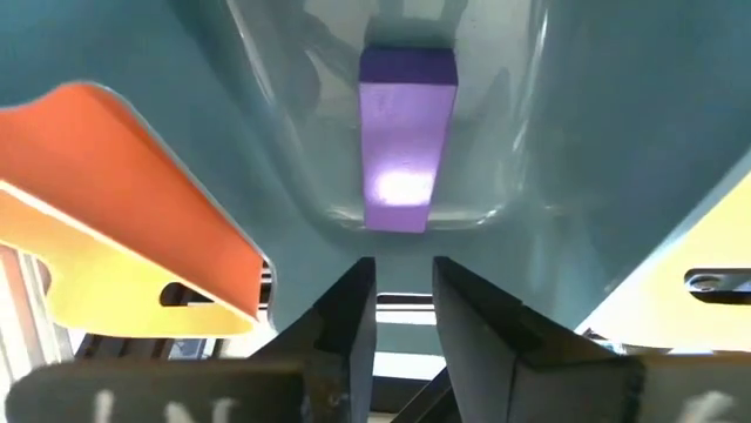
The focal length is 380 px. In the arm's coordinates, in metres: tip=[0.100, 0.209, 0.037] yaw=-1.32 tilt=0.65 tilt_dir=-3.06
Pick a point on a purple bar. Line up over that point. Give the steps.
Purple bar: pixel (405, 136)
Spot straight below the gripper: (418, 188)
Error right in the picture ≈ -0.006 m
Error up in the picture ≈ 0.022 m
Picture right, in the arm's axes = (cos(yaw), sin(yaw)) = (cos(-1.32), sin(-1.32)) = (0.248, -0.969)
Picture up, in the arm's axes = (-sin(yaw), cos(yaw)) = (0.969, 0.248)
Move = error right × picture right + error up × picture up = -0.006 × (0.248, -0.969) + 0.022 × (0.969, 0.248) = (0.020, 0.011) m
New position = tip + move = (0.100, 0.209) + (0.020, 0.011) = (0.120, 0.220) m
Length of the move = √(0.020² + 0.011²) = 0.023 m
Lined up before moving (within 0.02 m)? 0.023 ≥ 0.02, so no
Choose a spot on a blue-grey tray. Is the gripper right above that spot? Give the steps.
Blue-grey tray: pixel (295, 131)
Spot straight below the gripper: (418, 188)
Error right in the picture ≈ -0.043 m
Error up in the picture ≈ 0.008 m
Picture right, in the arm's axes = (cos(yaw), sin(yaw)) = (cos(-1.32), sin(-1.32)) = (0.248, -0.969)
Picture up, in the arm's axes = (-sin(yaw), cos(yaw)) = (0.969, 0.248)
Move = error right × picture right + error up × picture up = -0.043 × (0.248, -0.969) + 0.008 × (0.969, 0.248) = (-0.003, 0.044) m
New position = tip + move = (0.100, 0.209) + (-0.003, 0.044) = (0.097, 0.253) m
Length of the move = √((-0.003)² + 0.044²) = 0.044 m
Lined up (within 0.02 m)? 0.044 ≥ 0.02, so no
